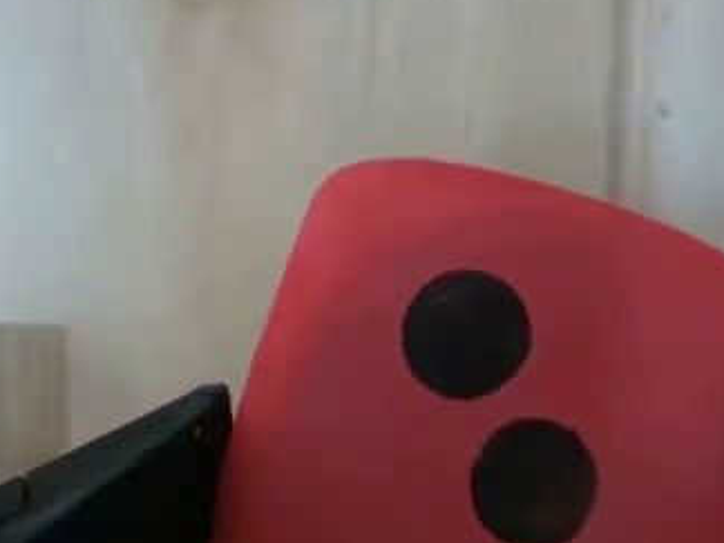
From the lens, the surface at (532, 126) is about 15.5 centimeters away.
The surface at (184, 508) has a depth from the camera of 9.2 centimeters.
The estimated depth of the surface at (637, 329) from the camera is 9.9 centimeters.
The surface at (716, 39) has a depth from the camera of 14.4 centimeters.
